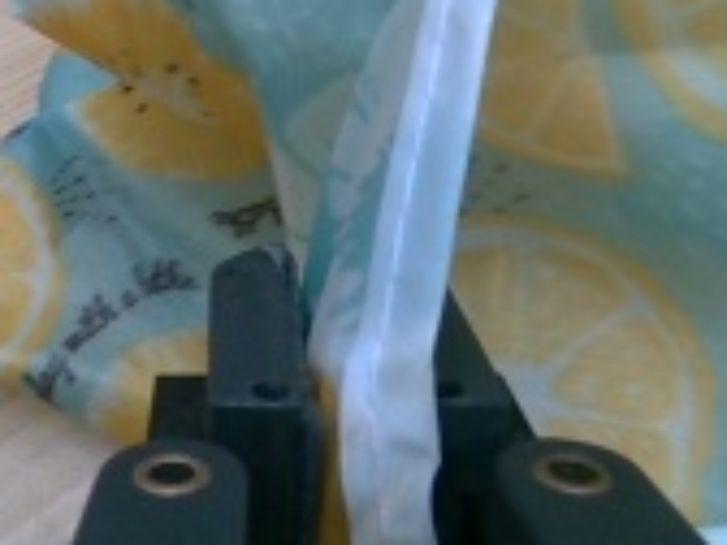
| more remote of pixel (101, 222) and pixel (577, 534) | Pixel (101, 222). |
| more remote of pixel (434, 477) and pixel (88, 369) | Pixel (88, 369). |
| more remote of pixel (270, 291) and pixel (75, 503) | Pixel (75, 503). |
